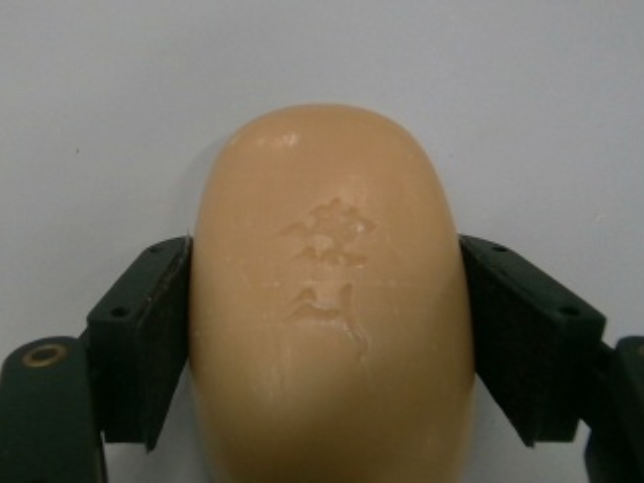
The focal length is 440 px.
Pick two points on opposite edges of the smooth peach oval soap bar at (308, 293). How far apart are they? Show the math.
True span ≈ 5.1 cm
Endpoints: (192, 293), (465, 293)
Span in the image = 465 - 192 = 273 px
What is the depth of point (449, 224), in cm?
8.7
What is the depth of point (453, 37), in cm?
13.7
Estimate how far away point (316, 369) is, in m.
0.07
